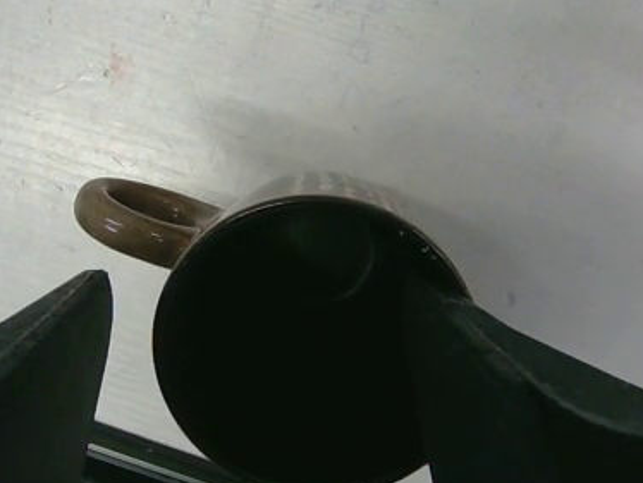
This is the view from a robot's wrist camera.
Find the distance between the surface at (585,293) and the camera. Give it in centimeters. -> 22.4 cm.
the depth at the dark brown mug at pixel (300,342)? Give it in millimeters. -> 194 mm.
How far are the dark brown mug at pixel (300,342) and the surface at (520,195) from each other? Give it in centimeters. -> 8.3 cm.
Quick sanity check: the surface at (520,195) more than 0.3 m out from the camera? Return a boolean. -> False
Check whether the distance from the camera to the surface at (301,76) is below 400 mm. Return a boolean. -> True
